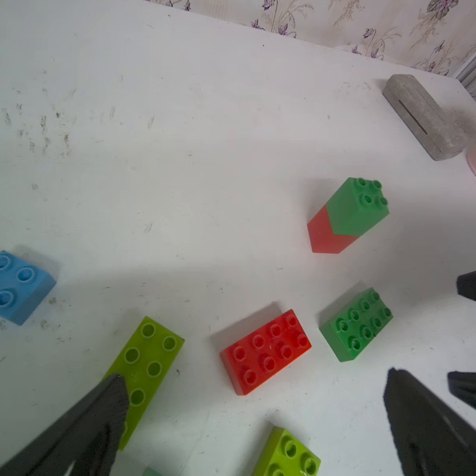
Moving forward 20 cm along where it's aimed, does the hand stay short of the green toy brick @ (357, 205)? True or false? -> false
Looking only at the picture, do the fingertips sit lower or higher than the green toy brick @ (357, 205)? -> lower
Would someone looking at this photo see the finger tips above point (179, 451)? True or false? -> true
